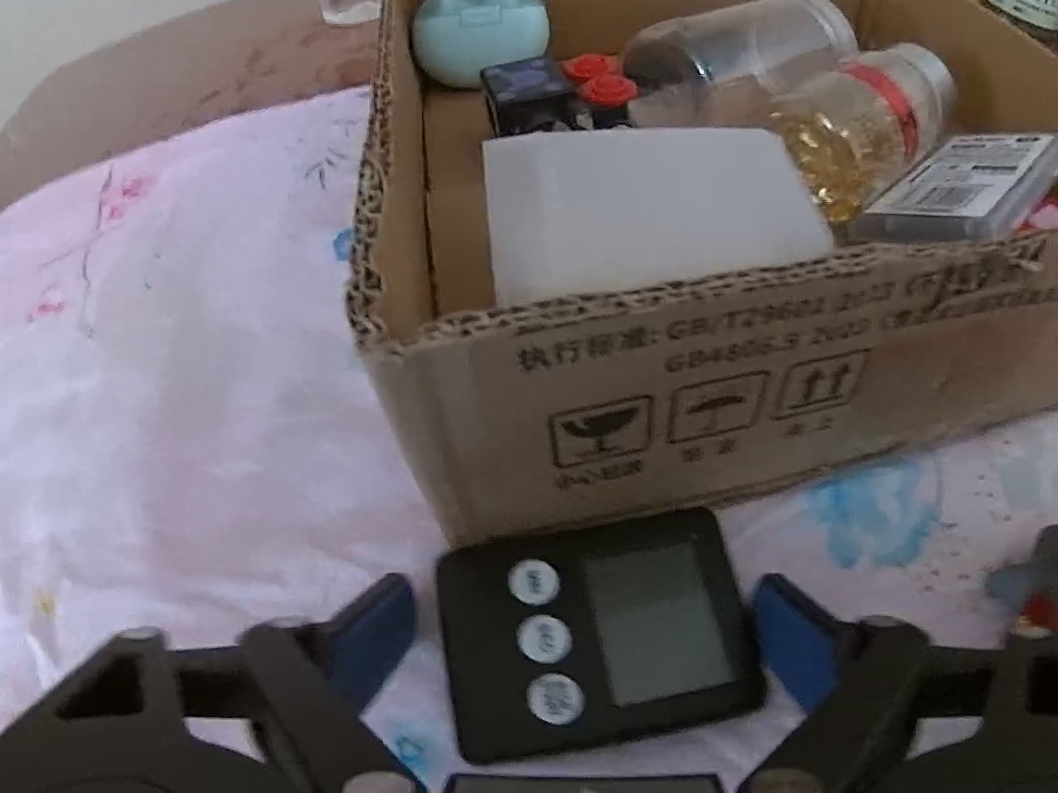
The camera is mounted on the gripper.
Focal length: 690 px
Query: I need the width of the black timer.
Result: approximately 6.8 cm
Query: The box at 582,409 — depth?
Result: approximately 12.7 cm
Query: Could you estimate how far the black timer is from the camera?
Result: approximately 14.7 cm
